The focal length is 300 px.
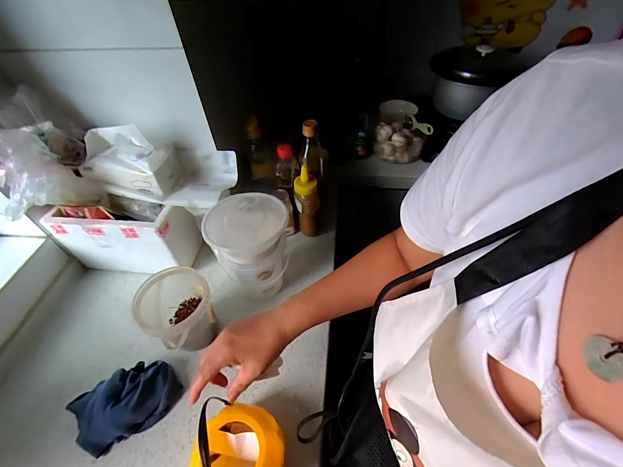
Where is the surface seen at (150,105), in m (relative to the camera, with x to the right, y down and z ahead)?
(-0.301, -0.239, 0.568)

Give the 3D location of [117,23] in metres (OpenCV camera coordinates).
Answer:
(-0.314, -0.341, 0.492)

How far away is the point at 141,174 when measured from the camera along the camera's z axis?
1.849ft

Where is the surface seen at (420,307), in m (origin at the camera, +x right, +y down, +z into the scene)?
(0.096, 0.064, 0.266)

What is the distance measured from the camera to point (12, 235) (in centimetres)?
64.7

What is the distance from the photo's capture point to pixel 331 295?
40.6 cm

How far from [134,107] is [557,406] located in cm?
70.3

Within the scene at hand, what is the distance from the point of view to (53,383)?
0.538m

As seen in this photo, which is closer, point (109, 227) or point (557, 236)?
point (557, 236)

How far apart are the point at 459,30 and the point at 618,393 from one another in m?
1.307

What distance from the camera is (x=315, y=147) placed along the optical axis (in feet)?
2.261

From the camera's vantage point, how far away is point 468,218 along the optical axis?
0.231m

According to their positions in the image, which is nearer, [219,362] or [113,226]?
[219,362]

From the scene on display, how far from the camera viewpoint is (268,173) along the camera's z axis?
2.432 ft

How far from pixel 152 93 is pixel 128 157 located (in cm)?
12.3

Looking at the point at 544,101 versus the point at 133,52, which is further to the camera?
the point at 133,52

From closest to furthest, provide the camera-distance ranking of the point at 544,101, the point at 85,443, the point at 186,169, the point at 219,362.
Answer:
the point at 544,101, the point at 219,362, the point at 85,443, the point at 186,169

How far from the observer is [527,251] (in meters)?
0.183

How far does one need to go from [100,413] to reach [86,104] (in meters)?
0.536

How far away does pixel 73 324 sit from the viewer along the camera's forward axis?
2.023ft

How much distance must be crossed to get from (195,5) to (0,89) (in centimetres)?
37.8

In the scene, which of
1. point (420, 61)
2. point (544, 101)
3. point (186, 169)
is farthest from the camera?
point (420, 61)

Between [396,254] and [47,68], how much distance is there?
647 mm
